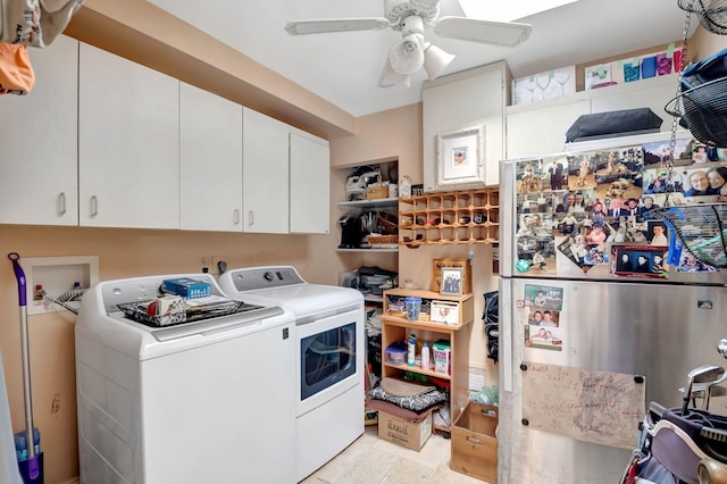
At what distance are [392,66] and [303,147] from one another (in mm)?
1238

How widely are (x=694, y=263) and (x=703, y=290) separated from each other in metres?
0.12

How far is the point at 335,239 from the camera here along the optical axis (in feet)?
11.1

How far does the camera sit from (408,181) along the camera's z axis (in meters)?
2.76

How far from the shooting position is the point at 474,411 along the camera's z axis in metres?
2.25

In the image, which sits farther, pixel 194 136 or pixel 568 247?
pixel 194 136

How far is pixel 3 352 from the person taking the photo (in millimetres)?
1488

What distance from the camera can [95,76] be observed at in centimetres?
145

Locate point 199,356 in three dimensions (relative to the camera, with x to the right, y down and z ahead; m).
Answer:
(-0.69, 0.48, 1.36)

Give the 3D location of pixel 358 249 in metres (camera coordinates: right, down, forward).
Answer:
(-0.05, 0.07, 3.17)

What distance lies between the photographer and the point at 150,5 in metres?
1.60

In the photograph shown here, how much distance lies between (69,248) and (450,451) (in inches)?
101

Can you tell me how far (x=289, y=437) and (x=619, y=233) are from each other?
6.04 feet

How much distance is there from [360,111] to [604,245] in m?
2.27

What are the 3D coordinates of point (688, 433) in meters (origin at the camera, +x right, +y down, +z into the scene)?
(0.72, 0.42, 0.71)

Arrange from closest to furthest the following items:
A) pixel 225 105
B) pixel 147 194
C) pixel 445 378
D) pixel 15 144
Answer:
pixel 15 144 < pixel 147 194 < pixel 225 105 < pixel 445 378

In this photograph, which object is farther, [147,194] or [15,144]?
[147,194]

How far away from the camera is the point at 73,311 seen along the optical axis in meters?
1.66

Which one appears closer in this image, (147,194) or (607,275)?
(607,275)

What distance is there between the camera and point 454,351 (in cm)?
234

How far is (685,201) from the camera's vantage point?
46.4 inches

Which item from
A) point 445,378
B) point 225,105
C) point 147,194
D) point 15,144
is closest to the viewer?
point 15,144

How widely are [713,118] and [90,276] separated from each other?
8.30ft
